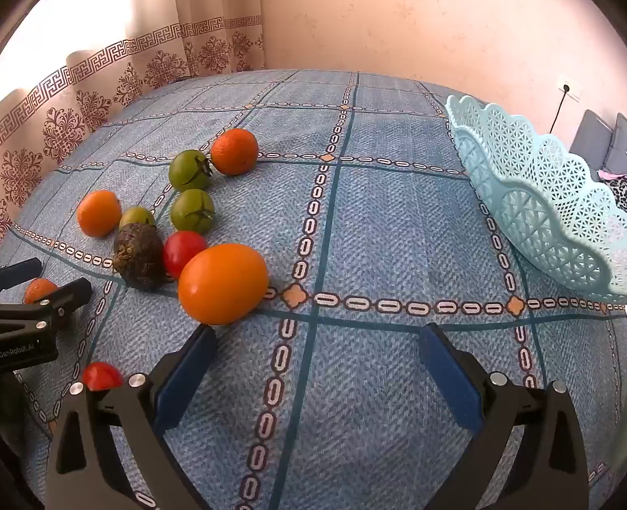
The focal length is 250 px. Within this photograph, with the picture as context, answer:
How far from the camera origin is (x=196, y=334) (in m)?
0.095

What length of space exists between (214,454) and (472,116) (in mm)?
290

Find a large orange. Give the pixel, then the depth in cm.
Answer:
(223, 282), 9.9 cm

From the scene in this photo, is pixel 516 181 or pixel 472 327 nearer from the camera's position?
pixel 516 181

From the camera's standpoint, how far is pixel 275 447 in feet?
0.266

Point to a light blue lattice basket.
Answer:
(554, 209)

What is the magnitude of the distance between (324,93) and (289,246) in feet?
0.923

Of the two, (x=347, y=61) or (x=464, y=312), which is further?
(x=347, y=61)

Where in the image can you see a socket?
[568, 89]

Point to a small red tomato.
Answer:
(101, 375)

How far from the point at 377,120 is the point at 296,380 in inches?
10.47

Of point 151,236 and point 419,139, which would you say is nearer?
point 151,236

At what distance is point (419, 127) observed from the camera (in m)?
0.237

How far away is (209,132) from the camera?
0.245m

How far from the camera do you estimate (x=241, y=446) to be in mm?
81

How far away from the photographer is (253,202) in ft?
0.552

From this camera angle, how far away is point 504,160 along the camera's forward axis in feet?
0.581

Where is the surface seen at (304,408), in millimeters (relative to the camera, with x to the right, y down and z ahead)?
(-4, 64, 92)

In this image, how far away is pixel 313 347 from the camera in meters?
0.109

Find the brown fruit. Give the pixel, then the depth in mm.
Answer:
(139, 257), 110 mm

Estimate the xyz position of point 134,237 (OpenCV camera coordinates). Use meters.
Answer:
(-0.098, -0.010, 0.111)

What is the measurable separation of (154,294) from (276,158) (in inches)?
5.65
